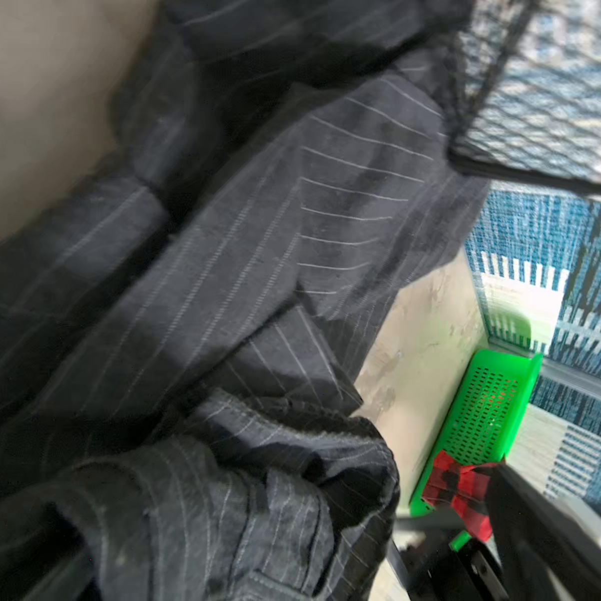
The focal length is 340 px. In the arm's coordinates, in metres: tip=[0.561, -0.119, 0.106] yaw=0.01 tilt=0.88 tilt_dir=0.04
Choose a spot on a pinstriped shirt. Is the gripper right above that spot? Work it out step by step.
Pinstriped shirt: pixel (202, 312)
Where the gripper would land: (232, 412)
Error right in the image ≈ 0.000 m
Error up in the image ≈ 0.033 m
Image right, in the arm's axes = (cos(yaw), sin(yaw)) = (cos(0.01), sin(0.01)) = (1.000, 0.010)
Image up, in the arm's axes = (-sin(yaw), cos(yaw)) = (-0.010, 1.000)
Move = error right · image right + error up · image up = 0.000 · (1.000, 0.010) + 0.033 · (-0.010, 1.000) = (0.000, 0.033) m
New position = tip + move = (0.561, -0.119) + (0.000, 0.033) = (0.561, -0.086) m
Length of the move = √(0.000² + 0.033²) = 0.033 m
Lined up (within 0.02 m)? 0.033 ≥ 0.02, so no
